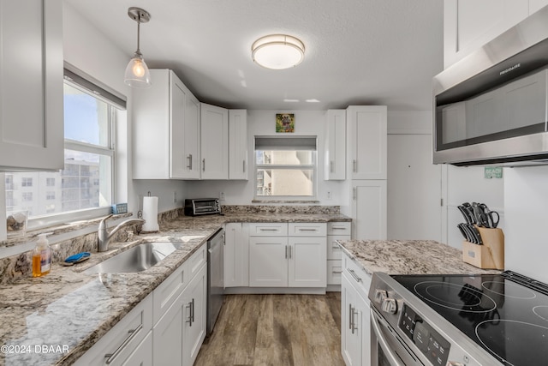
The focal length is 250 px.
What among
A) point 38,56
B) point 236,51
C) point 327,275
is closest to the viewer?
point 38,56

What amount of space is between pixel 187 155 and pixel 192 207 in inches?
35.7

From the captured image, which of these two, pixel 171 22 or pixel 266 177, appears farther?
pixel 266 177

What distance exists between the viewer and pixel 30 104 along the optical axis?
79 cm

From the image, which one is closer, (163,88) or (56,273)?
(56,273)

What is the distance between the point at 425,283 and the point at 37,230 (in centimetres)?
190

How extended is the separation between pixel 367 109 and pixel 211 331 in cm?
295

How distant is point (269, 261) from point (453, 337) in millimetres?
2394

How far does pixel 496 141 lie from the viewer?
2.67ft

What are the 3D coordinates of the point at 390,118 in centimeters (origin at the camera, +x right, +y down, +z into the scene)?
(170, -93, 357)

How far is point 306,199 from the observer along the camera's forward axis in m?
3.60

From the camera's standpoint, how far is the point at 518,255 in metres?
1.13

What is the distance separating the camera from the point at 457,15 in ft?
3.55

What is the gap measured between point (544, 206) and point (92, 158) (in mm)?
2605

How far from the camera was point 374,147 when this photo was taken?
3.08 m

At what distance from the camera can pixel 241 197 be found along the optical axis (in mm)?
3584

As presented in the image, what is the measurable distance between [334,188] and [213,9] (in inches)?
105

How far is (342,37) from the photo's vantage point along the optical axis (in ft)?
5.76

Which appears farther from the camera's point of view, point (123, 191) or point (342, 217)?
point (342, 217)

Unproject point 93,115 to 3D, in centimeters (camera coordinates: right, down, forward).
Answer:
(-132, -49, 180)

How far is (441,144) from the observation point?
3.54 feet

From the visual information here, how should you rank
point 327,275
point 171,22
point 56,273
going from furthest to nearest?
point 327,275 → point 171,22 → point 56,273

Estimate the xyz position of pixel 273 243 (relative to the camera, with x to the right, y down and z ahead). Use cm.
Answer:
(-1, 73, 294)
